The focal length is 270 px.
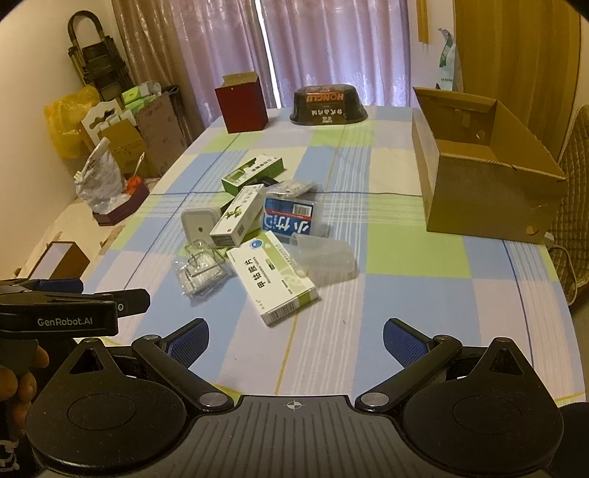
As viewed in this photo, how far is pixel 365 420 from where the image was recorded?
4.8cm

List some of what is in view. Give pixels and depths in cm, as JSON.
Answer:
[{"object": "open cardboard box", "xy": [482, 172], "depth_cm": 27.0}]

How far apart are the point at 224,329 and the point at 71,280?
0.18 meters

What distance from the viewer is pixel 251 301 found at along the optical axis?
1.105 ft

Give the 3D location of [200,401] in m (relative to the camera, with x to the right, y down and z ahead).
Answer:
(-0.021, 0.033, 0.053)

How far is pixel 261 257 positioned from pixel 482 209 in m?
0.31

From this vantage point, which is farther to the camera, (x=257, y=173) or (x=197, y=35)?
(x=197, y=35)

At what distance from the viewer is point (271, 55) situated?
4.255 ft

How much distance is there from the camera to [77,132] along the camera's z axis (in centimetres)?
104.3

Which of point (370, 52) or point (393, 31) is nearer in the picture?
point (393, 31)

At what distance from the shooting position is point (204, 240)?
1.336ft

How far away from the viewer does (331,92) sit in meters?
0.60

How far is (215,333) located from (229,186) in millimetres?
283

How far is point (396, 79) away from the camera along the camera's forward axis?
1247mm

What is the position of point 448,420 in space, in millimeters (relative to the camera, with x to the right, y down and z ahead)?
(32, 34, 43)

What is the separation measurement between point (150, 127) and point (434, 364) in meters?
1.44

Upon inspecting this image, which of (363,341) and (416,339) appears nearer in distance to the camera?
(416,339)

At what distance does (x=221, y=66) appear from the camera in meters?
1.36
